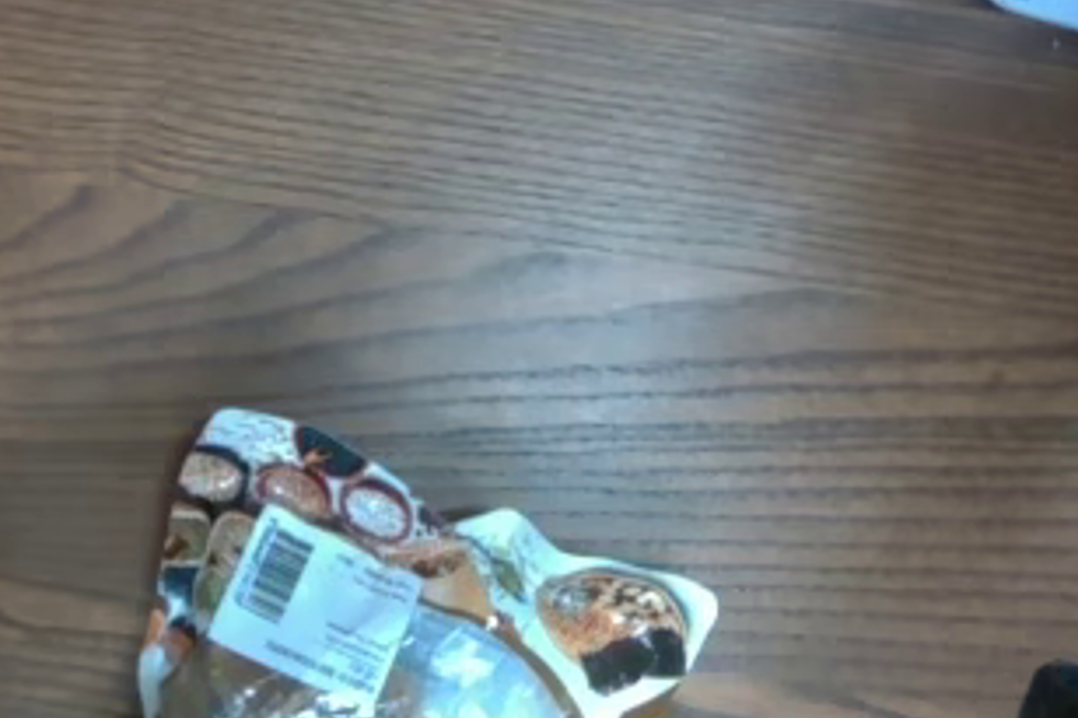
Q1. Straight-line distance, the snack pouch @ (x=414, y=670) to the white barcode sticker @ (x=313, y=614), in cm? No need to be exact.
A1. The distance is about 3 cm.

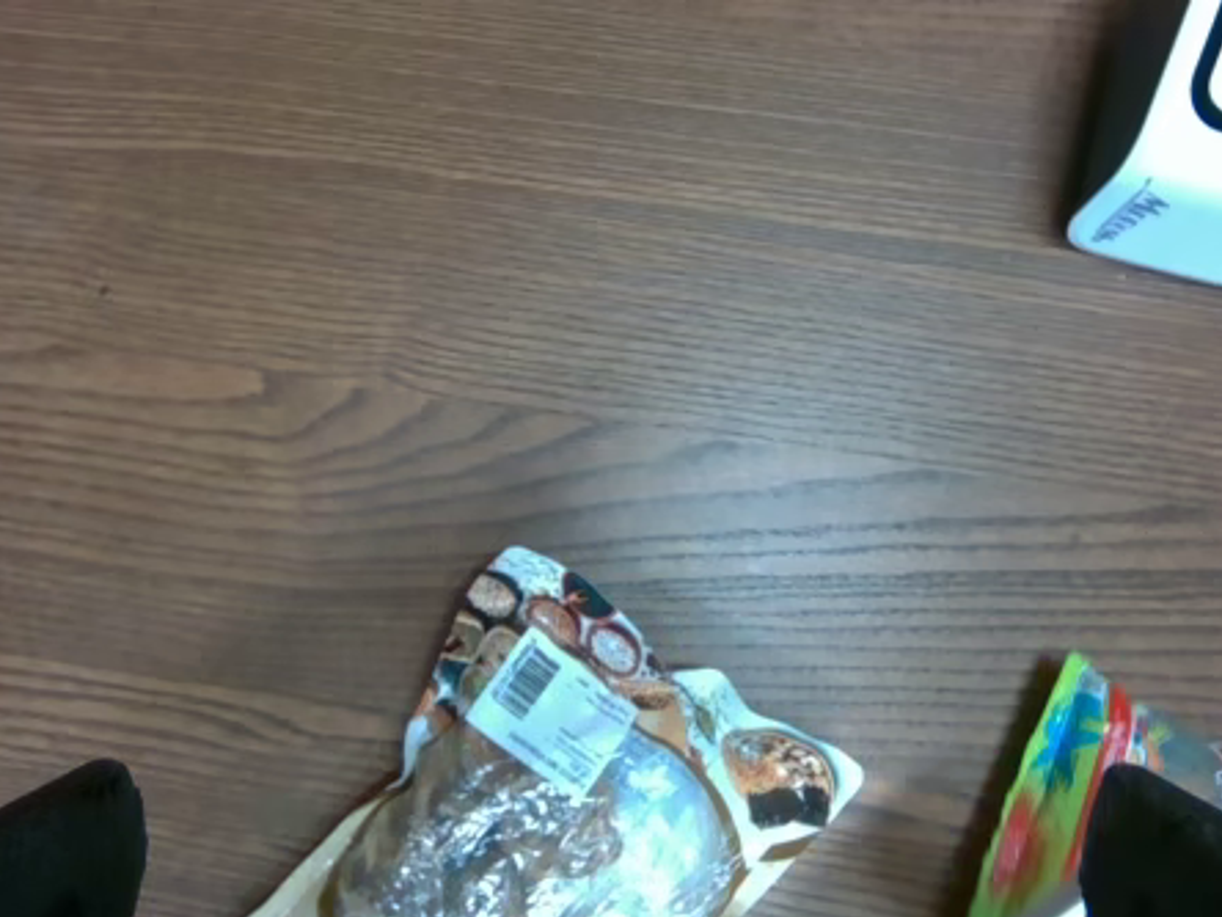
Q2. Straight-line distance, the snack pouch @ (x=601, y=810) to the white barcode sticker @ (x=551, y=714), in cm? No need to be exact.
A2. The distance is about 4 cm.

